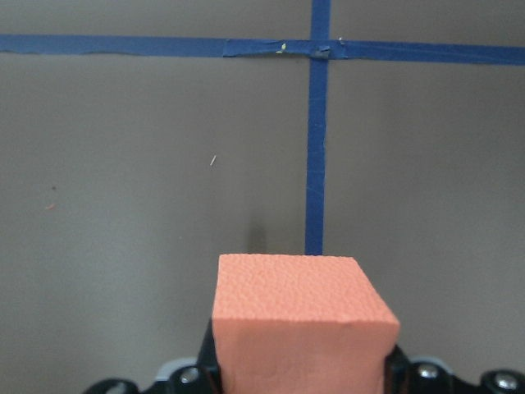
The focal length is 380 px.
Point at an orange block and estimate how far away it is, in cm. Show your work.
Location: (303, 326)
Edge pixels: (212, 324), (399, 324)
Span in pixels = 399 - 212 = 187 px
True span ≈ 5.6 cm
Distance from the camera = focal length × true span / span in pixels = 380 × 5.6 / 187 = 11.4 cm
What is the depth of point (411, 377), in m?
0.106
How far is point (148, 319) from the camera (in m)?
0.206
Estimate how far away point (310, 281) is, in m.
0.138
